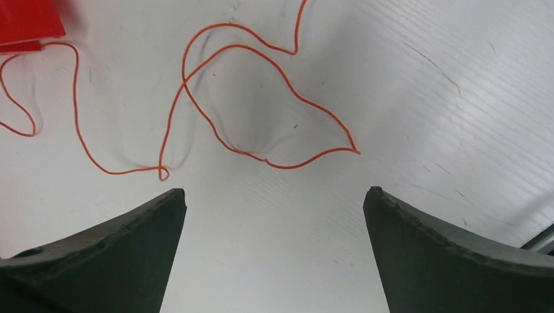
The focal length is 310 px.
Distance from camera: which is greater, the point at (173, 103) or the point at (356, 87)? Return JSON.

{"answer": "point at (173, 103)"}

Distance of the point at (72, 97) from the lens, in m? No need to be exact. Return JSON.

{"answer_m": 0.27}

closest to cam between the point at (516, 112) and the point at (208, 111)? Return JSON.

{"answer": "point at (516, 112)"}

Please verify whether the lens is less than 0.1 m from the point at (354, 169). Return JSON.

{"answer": false}

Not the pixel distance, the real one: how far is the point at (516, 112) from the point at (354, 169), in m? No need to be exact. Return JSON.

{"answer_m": 0.11}

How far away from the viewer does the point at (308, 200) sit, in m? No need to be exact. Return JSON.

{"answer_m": 0.25}

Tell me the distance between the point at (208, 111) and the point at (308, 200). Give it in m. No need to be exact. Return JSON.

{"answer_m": 0.11}

